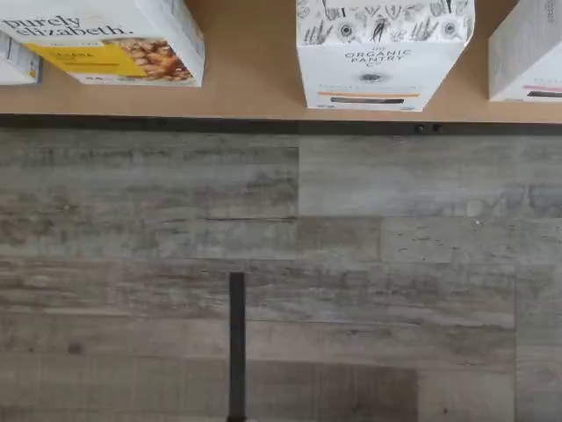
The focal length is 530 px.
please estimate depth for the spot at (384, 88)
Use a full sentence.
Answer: Looking through the camera, the spot at (384, 88) is about 18.5 in away.
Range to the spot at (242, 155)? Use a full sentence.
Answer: The spot at (242, 155) appears at a camera distance of 25.1 in.
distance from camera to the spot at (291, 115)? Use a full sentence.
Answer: Looking through the camera, the spot at (291, 115) is about 22.1 in away.
